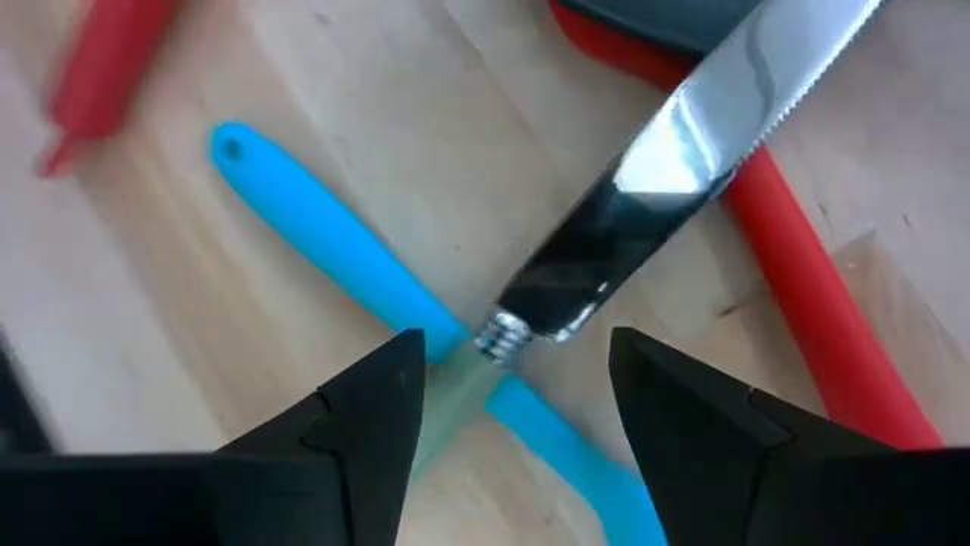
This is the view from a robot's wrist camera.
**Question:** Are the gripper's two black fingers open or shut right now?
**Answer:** The gripper's fingers are open, with a gap between them.

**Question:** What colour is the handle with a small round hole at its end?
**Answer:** That handle is bright blue.

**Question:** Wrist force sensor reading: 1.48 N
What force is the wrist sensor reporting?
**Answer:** 1.48 N

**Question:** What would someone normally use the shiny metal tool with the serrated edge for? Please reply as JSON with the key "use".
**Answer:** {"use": "cutting or spreading food"}

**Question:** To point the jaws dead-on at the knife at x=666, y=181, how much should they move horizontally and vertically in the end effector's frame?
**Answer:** Move 23 millimeters right and 40 millimeters up.

